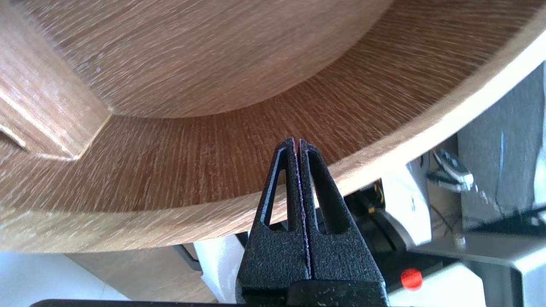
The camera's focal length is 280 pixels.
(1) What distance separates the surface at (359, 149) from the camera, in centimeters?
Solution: 15.2 cm
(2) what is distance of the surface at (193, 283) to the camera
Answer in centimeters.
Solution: 98.6 cm
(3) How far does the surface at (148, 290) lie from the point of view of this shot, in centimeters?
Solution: 95.1 cm
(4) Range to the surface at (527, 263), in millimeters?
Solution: 227 mm
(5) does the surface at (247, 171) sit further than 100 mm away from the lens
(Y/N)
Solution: Y
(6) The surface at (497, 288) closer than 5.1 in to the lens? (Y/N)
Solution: N
